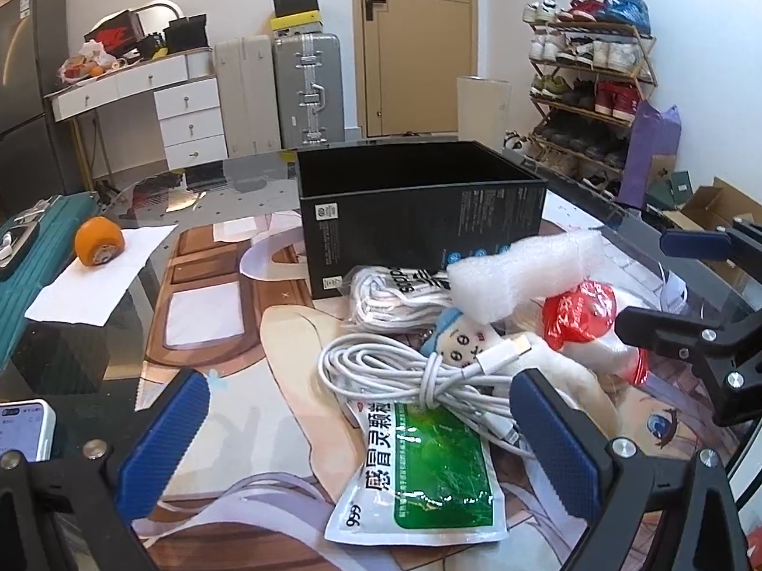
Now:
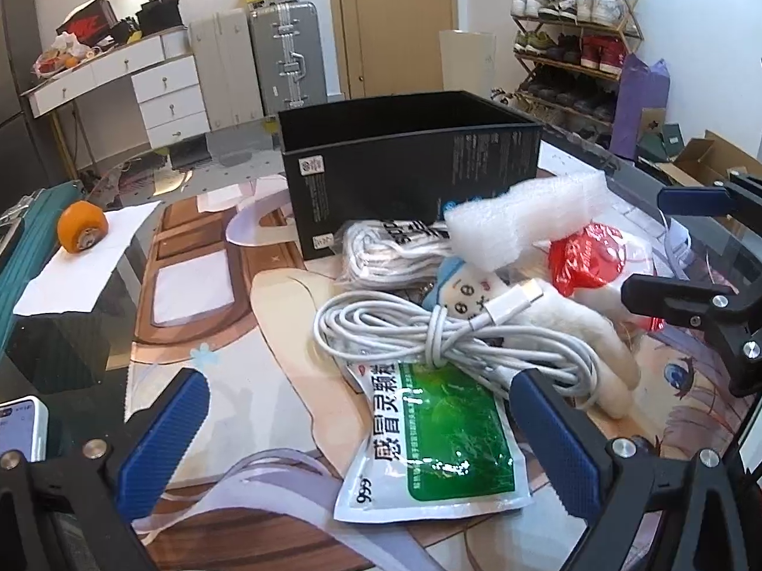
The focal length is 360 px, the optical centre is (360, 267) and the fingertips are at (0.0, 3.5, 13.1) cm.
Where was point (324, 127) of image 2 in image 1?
[341, 174]
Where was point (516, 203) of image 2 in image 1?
[514, 261]
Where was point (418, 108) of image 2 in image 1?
[430, 158]
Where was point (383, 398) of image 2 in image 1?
[377, 434]
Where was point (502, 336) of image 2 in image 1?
[492, 384]
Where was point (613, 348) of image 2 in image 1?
[596, 400]
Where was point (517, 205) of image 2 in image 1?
[515, 263]
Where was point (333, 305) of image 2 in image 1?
[337, 345]
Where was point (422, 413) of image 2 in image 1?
[412, 449]
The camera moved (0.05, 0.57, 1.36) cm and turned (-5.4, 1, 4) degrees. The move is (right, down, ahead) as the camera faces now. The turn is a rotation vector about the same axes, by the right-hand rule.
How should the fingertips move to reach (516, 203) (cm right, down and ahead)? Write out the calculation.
In image 1: (514, 261)
Lens distortion: too large to triangulate
Depth by eye ≈ 15.1 cm
Right of the camera ≈ 7.1 cm
Down from the camera ≈ -2.9 cm
From the fingertips = (right, down, depth) - fingertips = (7.1, -2.9, 15.1) - (0.0, 3.5, 13.1) = (7.1, -6.4, 2.0) cm
Is that point where the fingertips would close? no
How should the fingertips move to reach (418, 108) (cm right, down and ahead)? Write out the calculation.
In image 1: (430, 158)
Lens distortion: small
With the camera's turn undone = (430, 158) rotated by (5.4, -1, -4) degrees = (417, 116)
Parallax in y = 116 - 108 = 8 px, too small to triangulate
Depth by eye ≈ 29.4 cm
Right of the camera ≈ 5.1 cm
Down from the camera ≈ -14.1 cm
From the fingertips = (right, down, depth) - fingertips = (5.1, -14.1, 29.4) - (0.0, 3.5, 13.1) = (5.1, -17.6, 16.3) cm
Is that point where the fingertips would close? no
